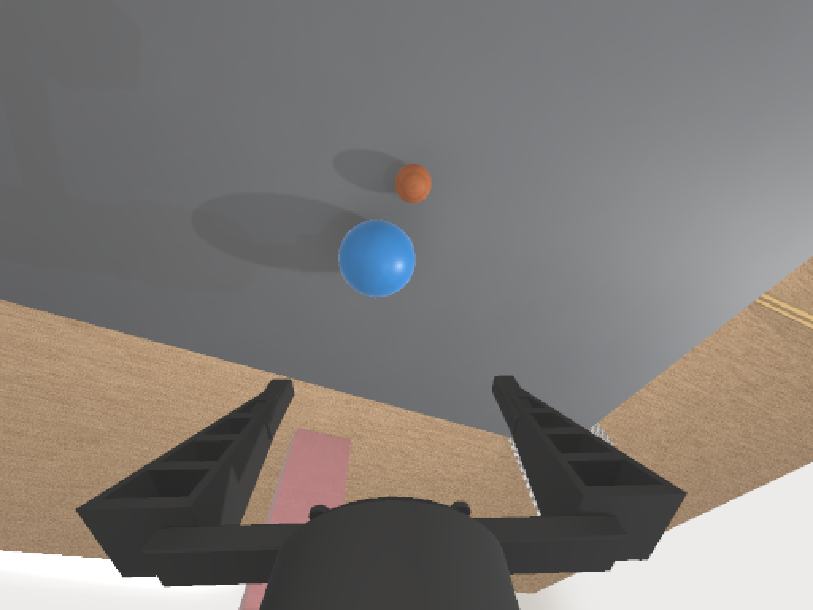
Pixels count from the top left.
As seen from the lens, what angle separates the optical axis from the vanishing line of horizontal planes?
57 degrees.
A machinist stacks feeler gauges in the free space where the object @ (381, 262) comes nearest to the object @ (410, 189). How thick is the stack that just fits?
0.021 metres.
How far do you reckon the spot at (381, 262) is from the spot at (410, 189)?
0.063 metres.
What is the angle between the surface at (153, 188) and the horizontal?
0 degrees.
